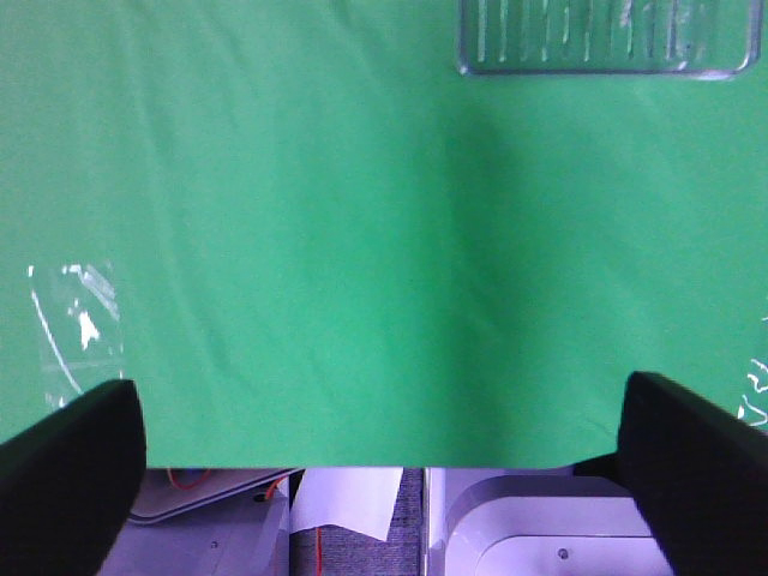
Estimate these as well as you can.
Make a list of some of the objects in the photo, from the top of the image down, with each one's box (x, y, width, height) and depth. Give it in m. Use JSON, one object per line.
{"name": "clear plastic tray", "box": [458, 0, 305, 79], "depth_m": 0.311}
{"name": "clear plastic bag", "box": [28, 262, 97, 147], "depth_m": 0.338}
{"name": "clear plastic bag", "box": [738, 314, 30, 119], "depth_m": 0.342}

